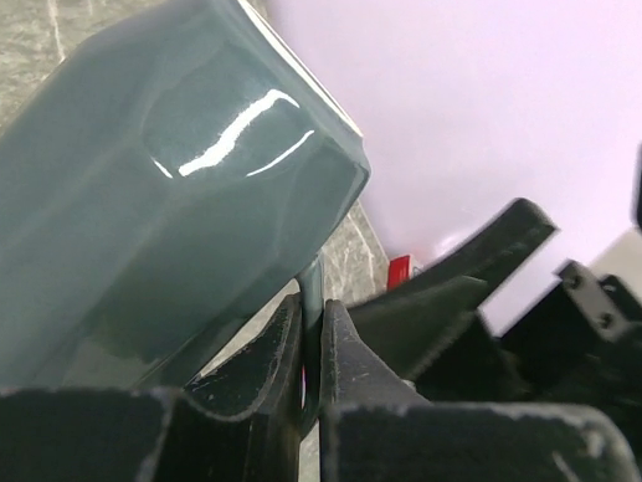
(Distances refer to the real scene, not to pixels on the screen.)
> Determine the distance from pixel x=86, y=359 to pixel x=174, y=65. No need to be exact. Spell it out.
seven centimetres
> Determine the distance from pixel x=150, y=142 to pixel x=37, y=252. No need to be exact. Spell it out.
three centimetres
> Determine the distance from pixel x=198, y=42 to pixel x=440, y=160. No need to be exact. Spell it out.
sixty-eight centimetres
